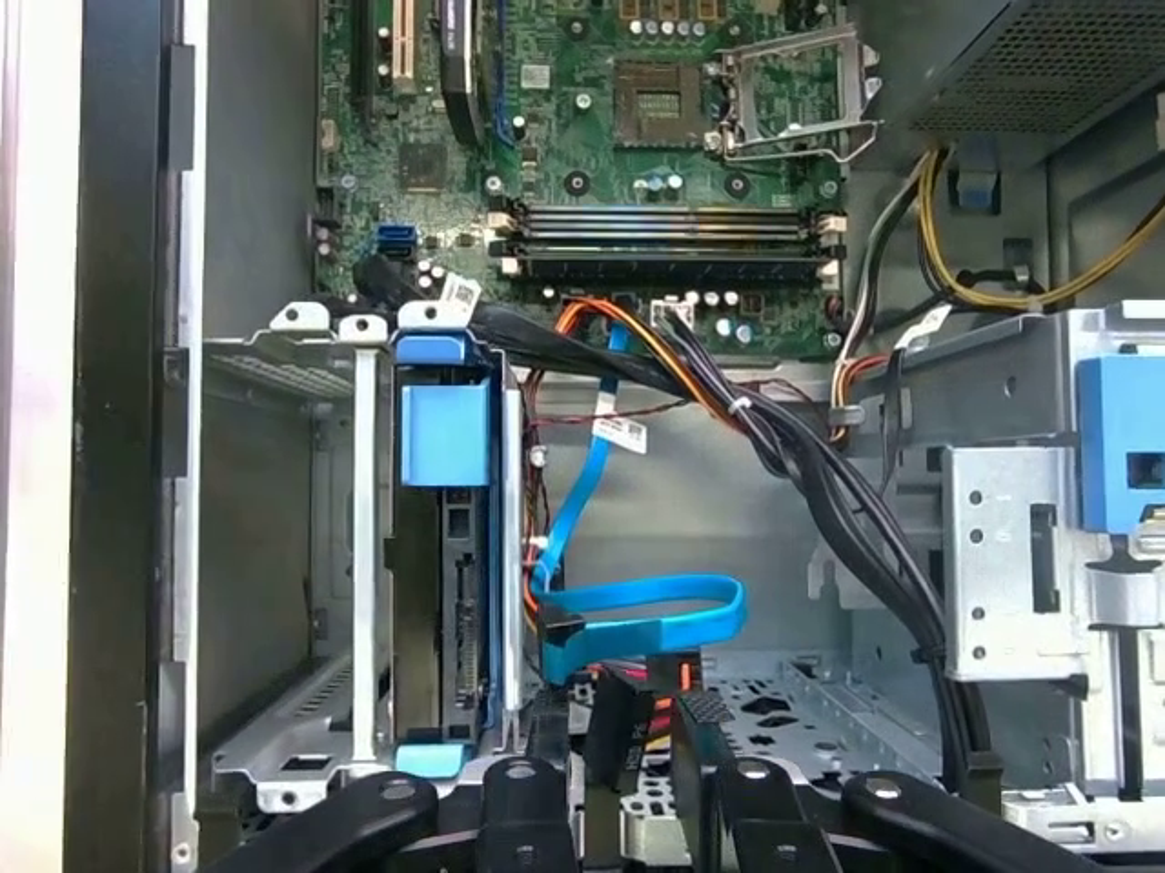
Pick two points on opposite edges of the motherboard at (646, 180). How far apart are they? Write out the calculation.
Actual span ≈ 24.4 cm
Endpoints: (319, 180), (843, 180)
Span in pixels = 843 - 319 = 524 px
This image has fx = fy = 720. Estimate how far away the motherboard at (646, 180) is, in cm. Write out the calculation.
Distance from the camera = focal length · actual span / span in pixels = 720 · 24.4 / 524 = 33.5 cm
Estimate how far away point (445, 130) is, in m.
0.334
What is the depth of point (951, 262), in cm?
35.1
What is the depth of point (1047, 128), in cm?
30.9
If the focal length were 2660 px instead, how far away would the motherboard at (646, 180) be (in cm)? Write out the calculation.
Distance from the camera = focal length · actual span / span in pixels = 2660 · 24.4 / 524 = 123.9 cm
